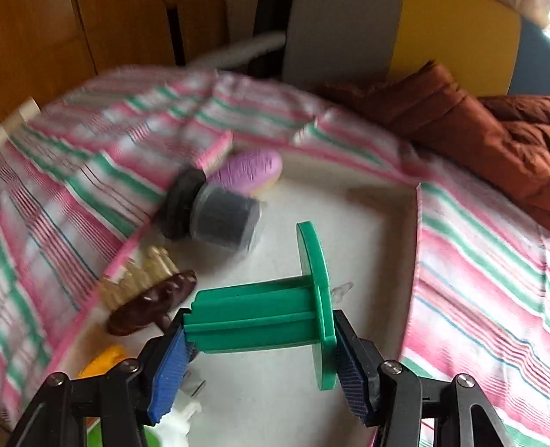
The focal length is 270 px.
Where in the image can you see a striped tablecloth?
(501,287)

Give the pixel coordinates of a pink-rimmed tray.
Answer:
(410, 243)

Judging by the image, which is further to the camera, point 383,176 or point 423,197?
point 423,197

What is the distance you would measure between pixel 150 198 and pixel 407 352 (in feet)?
0.85

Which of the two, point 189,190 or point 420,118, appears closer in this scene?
point 189,190

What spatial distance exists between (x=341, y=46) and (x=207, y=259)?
2.798ft

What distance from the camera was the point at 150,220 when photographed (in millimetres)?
184

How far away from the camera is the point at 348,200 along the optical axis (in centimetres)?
23.5

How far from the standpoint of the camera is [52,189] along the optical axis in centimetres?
26.6

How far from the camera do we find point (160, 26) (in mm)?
805

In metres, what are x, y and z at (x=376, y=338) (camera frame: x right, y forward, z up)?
(0.068, 0.157, -0.075)

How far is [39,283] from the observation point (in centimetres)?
17.7

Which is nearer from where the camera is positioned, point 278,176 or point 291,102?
point 278,176

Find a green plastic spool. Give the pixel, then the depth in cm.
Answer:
(262, 317), 9.8 cm

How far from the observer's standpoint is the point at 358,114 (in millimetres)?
340

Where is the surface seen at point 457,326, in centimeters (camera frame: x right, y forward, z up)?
(14.7, 16.3, -7.8)

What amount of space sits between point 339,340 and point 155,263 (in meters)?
0.10

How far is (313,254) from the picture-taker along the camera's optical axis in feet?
0.34

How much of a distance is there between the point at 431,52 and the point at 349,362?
34.28 inches

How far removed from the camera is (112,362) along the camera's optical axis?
0.12 meters
